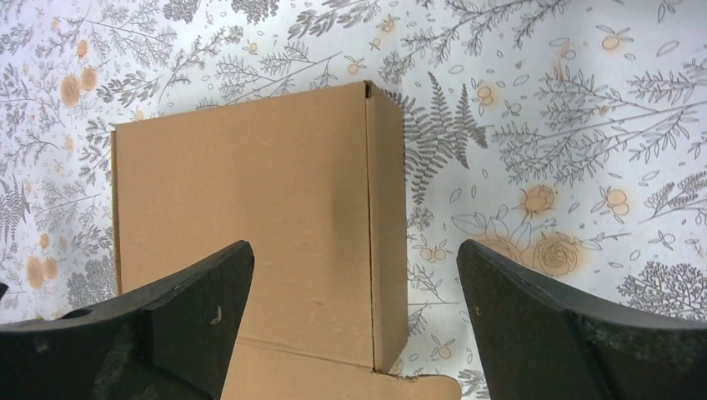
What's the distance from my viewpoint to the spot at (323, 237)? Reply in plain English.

23.9 cm or so.

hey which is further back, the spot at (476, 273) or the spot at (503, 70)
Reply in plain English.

The spot at (503, 70) lies farther out.

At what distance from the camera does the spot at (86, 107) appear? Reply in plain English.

The camera is 44.1 cm from the spot at (86, 107).

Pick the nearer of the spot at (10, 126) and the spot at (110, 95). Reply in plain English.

Closer: the spot at (110, 95)

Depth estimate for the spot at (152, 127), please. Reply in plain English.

Approximately 30.4 cm.

